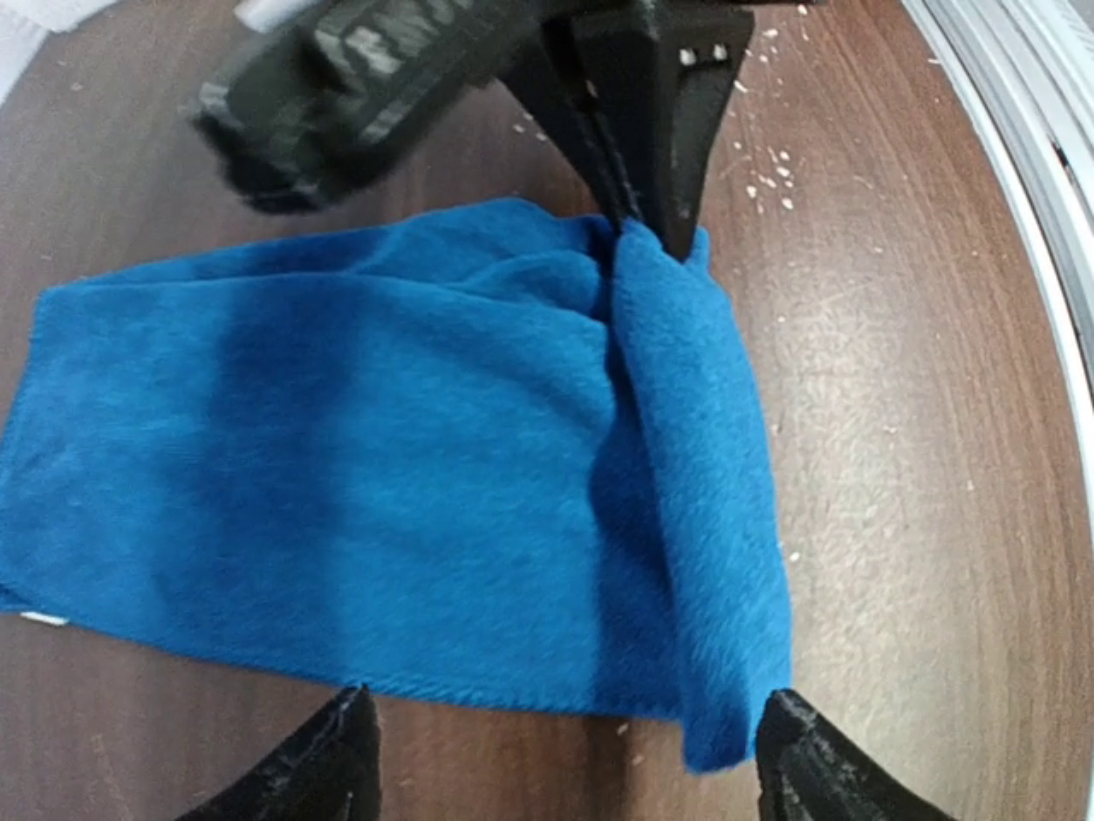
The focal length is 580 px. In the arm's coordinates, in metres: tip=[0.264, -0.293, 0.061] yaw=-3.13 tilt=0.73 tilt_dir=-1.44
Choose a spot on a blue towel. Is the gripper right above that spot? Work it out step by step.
Blue towel: pixel (441, 457)
Spot straight below the gripper: (585, 687)
Offset right in the image ≈ -0.039 m
Offset up in the image ≈ 0.060 m
Image right, in the arm's axes = (cos(yaw), sin(yaw)) = (cos(-3.13), sin(-3.13)) = (-1.000, -0.012)
Image up, in the arm's axes = (-sin(yaw), cos(yaw)) = (0.012, -1.000)
Move = offset right × image right + offset up × image up = -0.039 × (-1.000, -0.012) + 0.060 × (0.012, -1.000) = (0.040, -0.060) m
Goal = tip + move = (0.264, -0.293) + (0.040, -0.060) = (0.304, -0.353) m
Distance to move = √(0.040² + (-0.060)²) = 0.072 m
Lined up (within 0.02 m)? 0.072 ≥ 0.02, so no
